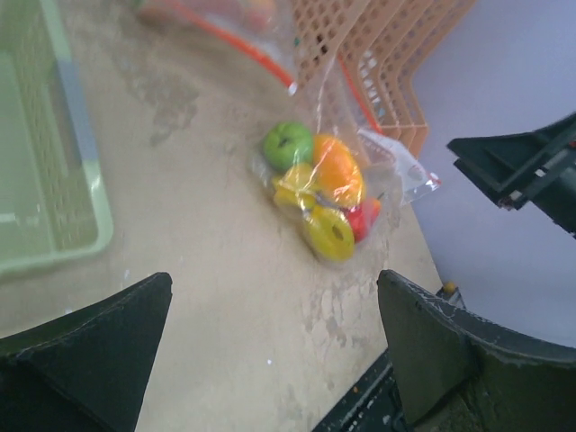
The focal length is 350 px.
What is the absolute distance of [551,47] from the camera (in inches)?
24.62

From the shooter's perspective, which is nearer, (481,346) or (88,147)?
(481,346)

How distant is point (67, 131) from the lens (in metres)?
0.25

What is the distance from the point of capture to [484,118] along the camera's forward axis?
711 mm

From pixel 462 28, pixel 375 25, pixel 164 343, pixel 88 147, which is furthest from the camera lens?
pixel 462 28

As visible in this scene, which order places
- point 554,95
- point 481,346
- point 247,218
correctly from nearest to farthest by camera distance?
1. point 481,346
2. point 247,218
3. point 554,95

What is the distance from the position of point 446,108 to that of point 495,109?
94 millimetres

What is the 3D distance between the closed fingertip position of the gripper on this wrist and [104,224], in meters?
0.15

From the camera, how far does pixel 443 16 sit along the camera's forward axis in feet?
2.08

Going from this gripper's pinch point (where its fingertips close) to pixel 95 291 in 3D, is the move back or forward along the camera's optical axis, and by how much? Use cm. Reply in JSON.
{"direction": "forward", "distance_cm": 14.5}

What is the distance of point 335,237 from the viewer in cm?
47.2

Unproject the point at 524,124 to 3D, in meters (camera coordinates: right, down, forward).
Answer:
(0.450, -0.183, 0.673)

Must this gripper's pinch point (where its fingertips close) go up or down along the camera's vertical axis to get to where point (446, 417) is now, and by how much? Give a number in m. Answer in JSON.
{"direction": "down", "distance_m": 0.024}

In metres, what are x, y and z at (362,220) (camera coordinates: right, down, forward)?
(0.102, 0.003, 0.512)

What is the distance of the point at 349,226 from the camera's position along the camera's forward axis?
1.596 ft

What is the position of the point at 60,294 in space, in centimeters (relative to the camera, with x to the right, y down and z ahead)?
(-18.4, 6.0, 27.4)

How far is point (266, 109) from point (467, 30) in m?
0.48

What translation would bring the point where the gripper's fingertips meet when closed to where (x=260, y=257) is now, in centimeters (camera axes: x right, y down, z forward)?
(-3.1, 2.3, 28.5)

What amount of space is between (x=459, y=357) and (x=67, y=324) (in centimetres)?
9.6

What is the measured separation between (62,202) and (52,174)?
0.085ft

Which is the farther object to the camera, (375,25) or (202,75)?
(375,25)

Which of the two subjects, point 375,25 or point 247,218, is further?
point 375,25

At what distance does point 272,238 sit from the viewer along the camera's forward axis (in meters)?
0.46

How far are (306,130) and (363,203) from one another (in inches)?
5.43

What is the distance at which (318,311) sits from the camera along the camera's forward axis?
47.7cm

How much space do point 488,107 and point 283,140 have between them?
0.50 m

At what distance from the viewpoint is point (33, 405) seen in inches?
2.69
